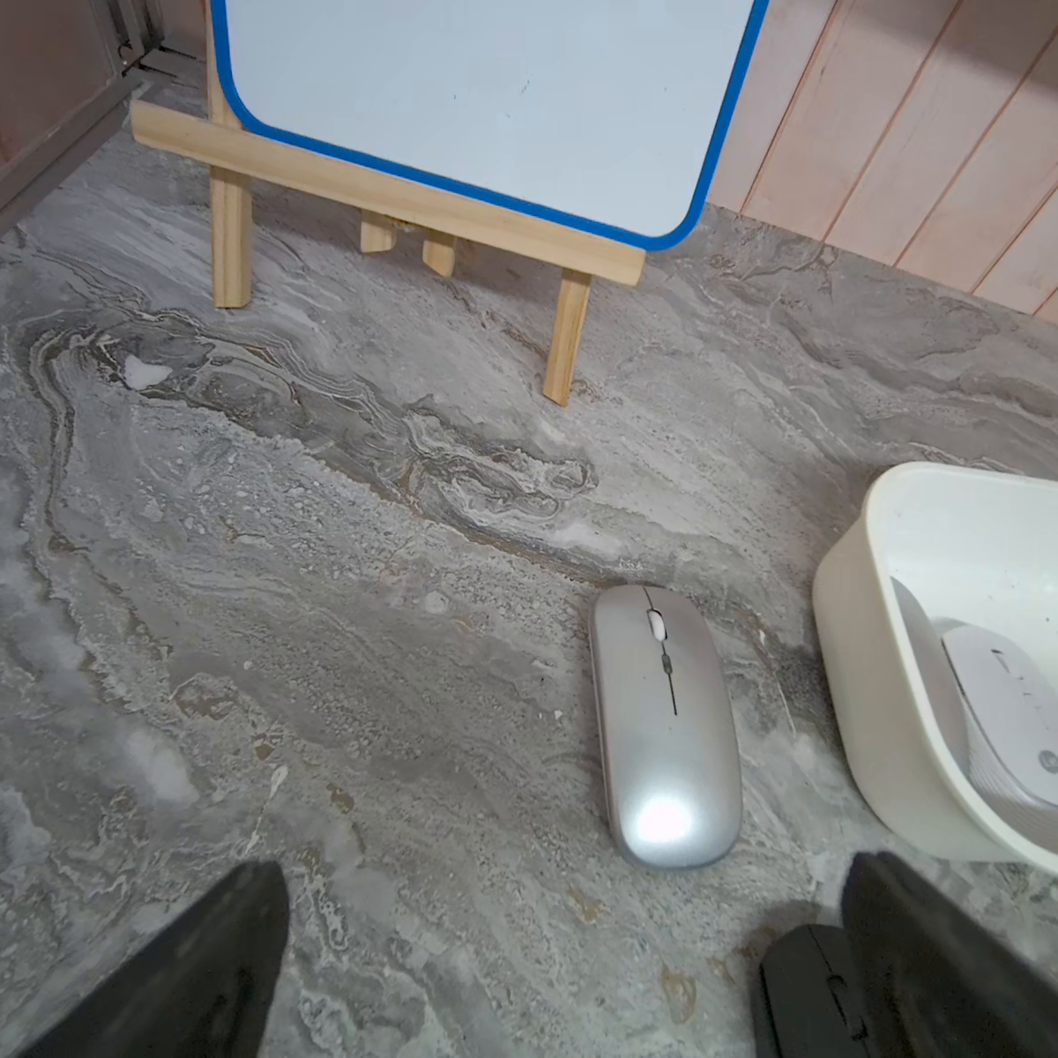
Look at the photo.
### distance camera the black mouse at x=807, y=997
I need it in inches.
7.9 inches

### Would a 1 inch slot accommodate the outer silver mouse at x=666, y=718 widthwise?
no

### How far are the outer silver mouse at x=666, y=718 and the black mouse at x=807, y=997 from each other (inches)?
3.8 inches

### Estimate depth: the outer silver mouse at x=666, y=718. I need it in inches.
9.1 inches

